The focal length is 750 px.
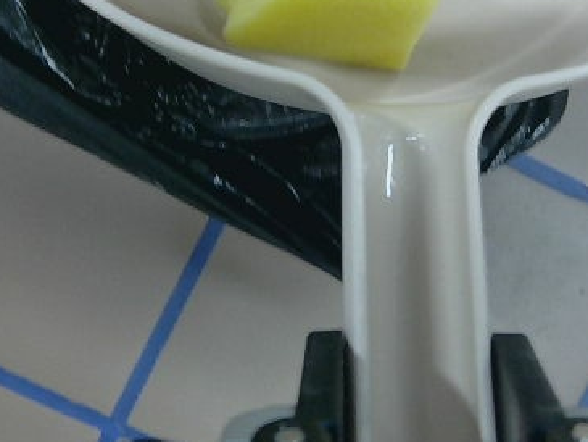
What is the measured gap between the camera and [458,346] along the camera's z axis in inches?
5.81

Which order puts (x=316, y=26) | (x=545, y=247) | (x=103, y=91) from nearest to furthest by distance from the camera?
(x=316, y=26)
(x=103, y=91)
(x=545, y=247)

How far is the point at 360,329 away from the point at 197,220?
28.1 centimetres

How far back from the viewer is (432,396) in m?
0.15

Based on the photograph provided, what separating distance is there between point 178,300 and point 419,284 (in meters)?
0.29

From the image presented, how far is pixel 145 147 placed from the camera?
1.052 ft

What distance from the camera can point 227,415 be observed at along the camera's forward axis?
0.43 m

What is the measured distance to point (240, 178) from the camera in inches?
13.22

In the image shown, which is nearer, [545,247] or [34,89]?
[34,89]

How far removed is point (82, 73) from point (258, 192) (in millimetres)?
95

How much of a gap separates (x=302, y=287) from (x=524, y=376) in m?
0.29

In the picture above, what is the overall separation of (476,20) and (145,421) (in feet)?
1.03

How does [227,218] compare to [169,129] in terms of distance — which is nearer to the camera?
[227,218]

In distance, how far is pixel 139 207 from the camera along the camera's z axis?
0.42m

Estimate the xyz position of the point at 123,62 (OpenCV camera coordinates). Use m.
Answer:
(-0.076, -0.072, 0.345)

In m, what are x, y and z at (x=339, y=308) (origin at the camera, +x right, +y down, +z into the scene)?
(0.025, 0.049, 0.421)

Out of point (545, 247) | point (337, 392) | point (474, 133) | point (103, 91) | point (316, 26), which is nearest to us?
point (337, 392)

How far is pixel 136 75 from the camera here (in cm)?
34.7

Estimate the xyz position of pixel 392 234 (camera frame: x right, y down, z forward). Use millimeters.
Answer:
(20, 3, 155)

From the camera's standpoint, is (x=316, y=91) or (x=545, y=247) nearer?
(x=316, y=91)

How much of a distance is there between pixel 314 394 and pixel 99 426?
0.34 meters

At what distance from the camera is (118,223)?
1.385 ft

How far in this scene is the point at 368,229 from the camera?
0.506 ft
